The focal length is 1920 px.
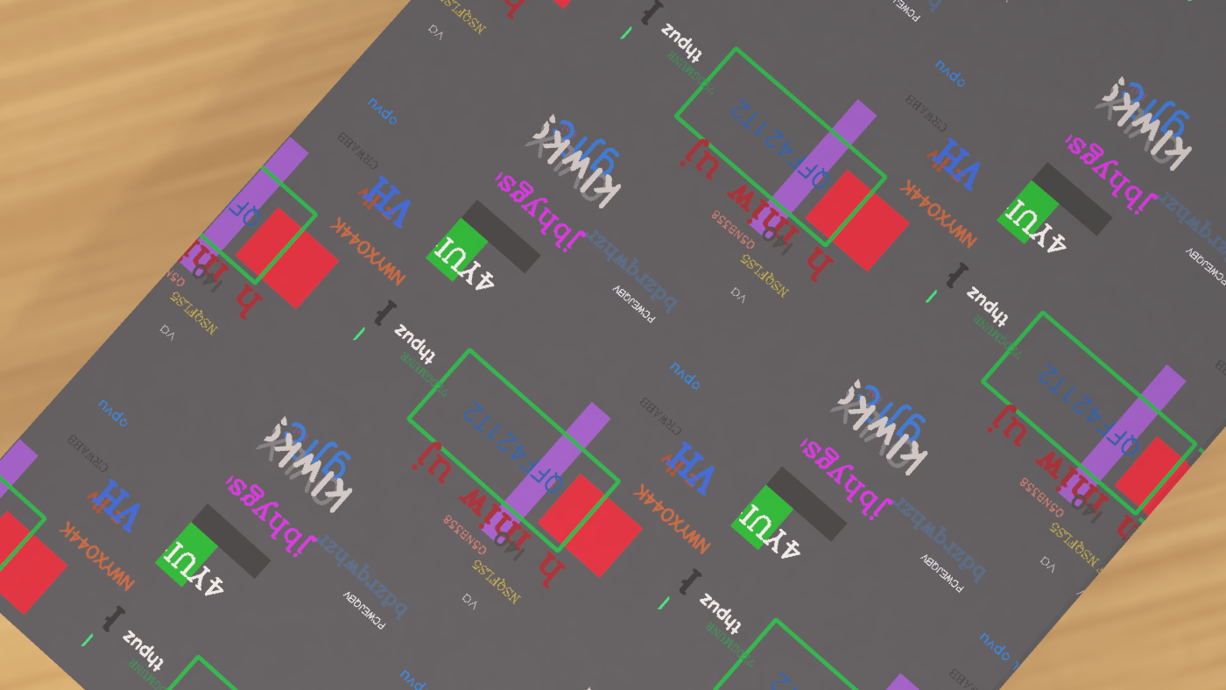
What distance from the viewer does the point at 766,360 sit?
0.963 ft

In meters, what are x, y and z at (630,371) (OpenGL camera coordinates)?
(0.003, -0.004, -0.294)

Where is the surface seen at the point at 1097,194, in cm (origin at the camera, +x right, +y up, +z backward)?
(7.4, 2.3, -29.5)

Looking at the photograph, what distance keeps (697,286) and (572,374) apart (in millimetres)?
23

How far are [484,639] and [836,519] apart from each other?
0.06 metres

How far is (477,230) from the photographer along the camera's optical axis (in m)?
0.30

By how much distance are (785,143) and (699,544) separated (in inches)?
2.48

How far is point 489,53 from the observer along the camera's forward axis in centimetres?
29.7

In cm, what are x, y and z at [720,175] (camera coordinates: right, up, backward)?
(1.7, 2.6, -29.6)

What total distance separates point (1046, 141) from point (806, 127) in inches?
1.45

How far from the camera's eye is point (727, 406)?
29.3cm

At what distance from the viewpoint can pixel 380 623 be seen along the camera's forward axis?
0.29 metres

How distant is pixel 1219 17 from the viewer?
29.6cm

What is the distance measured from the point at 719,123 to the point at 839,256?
0.091 ft

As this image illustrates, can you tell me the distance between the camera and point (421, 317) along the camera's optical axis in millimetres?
295

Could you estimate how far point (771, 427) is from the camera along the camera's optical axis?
29.3 cm

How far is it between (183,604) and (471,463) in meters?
0.05

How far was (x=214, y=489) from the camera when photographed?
0.29 meters
